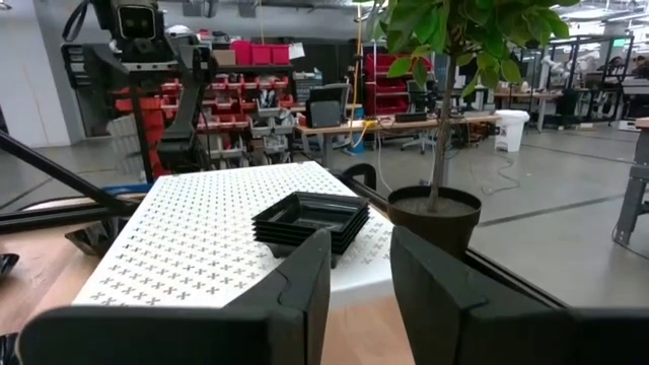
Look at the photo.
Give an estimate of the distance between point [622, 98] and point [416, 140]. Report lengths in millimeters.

3188 mm

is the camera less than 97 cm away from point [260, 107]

Nope

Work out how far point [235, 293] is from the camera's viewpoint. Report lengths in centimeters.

18.3 cm

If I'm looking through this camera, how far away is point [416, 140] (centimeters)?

487.1 cm

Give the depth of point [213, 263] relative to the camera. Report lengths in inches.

8.6 in

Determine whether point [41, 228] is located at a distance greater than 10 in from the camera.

Yep

